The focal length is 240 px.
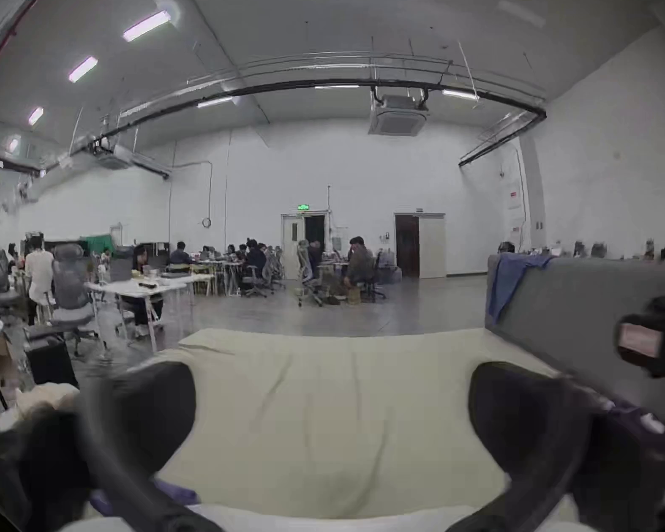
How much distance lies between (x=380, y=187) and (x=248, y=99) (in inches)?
187.02

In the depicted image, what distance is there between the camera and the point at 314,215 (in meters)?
7.36

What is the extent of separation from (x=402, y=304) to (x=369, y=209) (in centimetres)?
379.4

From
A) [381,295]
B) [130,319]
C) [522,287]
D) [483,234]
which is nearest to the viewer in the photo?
[522,287]

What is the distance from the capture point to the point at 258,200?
7.39 m

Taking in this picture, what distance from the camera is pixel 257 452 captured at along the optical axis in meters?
0.54

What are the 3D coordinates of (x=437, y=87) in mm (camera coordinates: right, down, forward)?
(1784, -2929, 3003)

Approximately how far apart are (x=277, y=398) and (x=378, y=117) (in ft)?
14.21

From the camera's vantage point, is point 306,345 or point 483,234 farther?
point 483,234

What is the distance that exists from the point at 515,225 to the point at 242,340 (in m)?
8.55

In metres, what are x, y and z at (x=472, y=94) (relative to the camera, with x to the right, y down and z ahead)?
(2.505, -2.955, 3.014)

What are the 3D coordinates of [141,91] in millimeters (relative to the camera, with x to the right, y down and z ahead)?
(-4861, -4284, 3647)

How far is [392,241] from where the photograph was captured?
7.32m

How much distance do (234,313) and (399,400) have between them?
353.0 cm

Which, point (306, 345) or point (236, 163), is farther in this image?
point (236, 163)

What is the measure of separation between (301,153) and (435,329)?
6.65 metres

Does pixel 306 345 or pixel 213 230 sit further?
pixel 213 230

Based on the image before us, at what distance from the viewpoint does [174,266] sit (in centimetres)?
475.8

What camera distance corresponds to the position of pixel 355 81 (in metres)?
3.07

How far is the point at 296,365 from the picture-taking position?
111.9cm

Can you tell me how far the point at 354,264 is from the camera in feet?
15.01

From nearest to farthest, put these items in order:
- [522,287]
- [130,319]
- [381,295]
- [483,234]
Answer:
[522,287]
[130,319]
[381,295]
[483,234]

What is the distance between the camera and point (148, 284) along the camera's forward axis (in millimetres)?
1575
